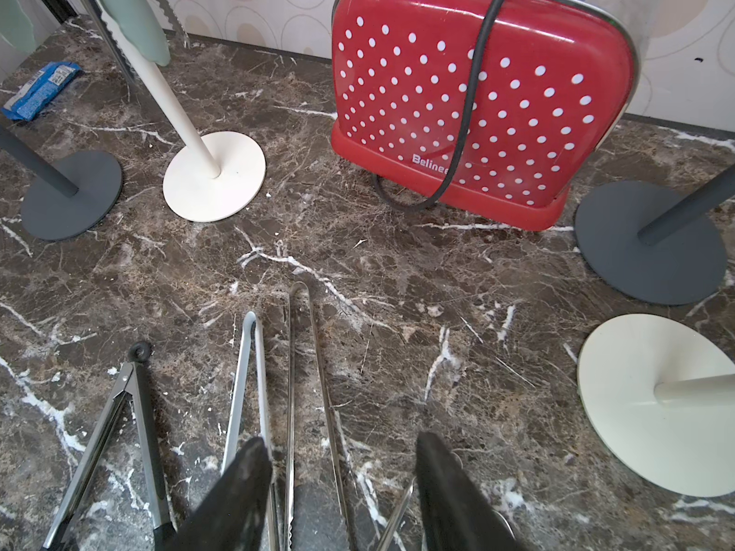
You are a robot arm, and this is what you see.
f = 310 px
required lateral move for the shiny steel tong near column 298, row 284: left
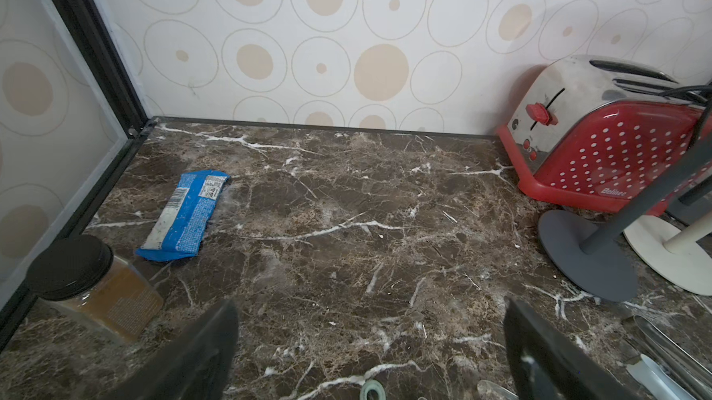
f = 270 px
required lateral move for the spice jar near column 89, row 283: left
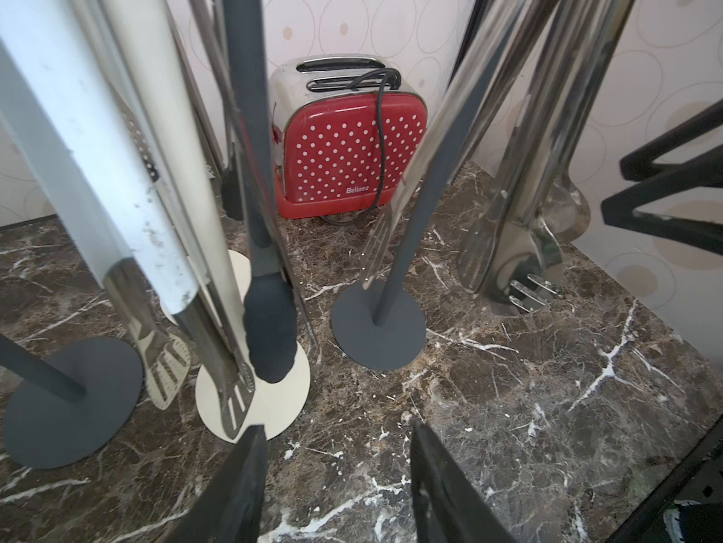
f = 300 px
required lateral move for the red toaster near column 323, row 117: left
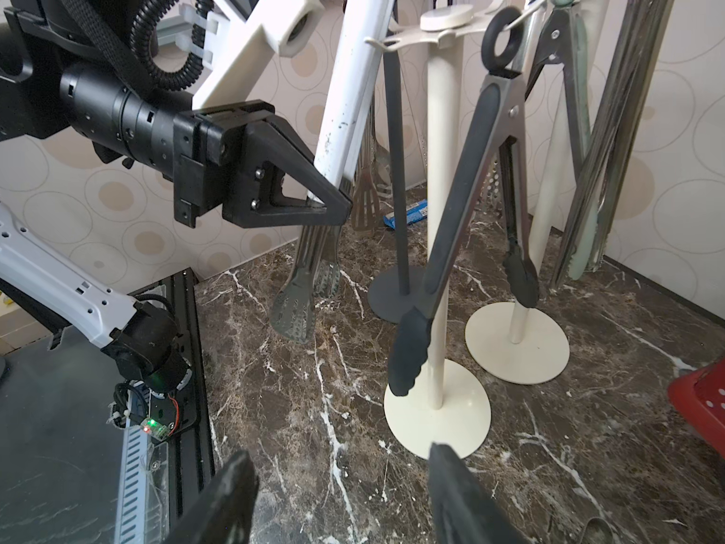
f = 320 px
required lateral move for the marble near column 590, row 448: right
